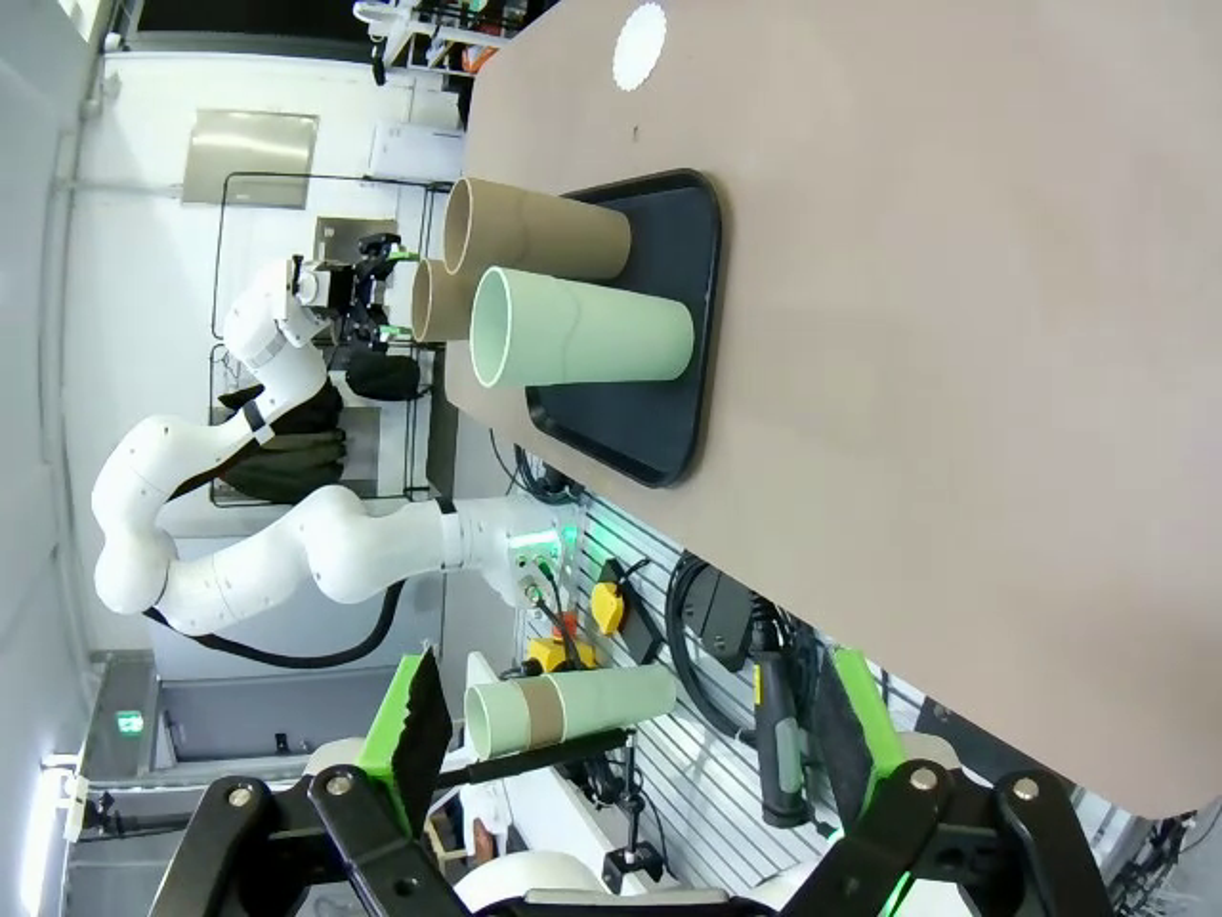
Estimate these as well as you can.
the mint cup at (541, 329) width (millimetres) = 71
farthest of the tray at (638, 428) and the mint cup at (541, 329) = tray
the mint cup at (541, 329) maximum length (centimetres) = 17.2
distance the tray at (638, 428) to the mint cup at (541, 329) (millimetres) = 179
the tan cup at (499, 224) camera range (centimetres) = 54.2
